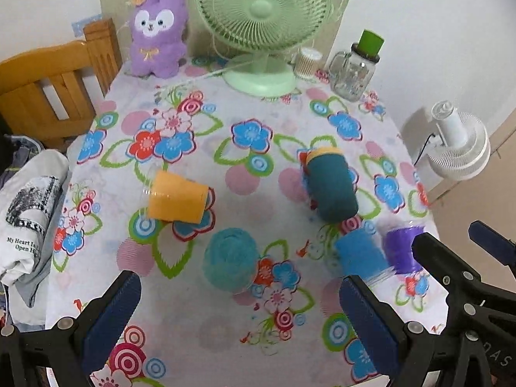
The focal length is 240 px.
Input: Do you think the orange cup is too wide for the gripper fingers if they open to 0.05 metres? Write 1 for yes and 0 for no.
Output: 1
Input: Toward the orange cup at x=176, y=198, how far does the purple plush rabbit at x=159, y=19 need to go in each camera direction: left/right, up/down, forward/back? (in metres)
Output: 0.090 to the right / 0.381 down / 0.082 back
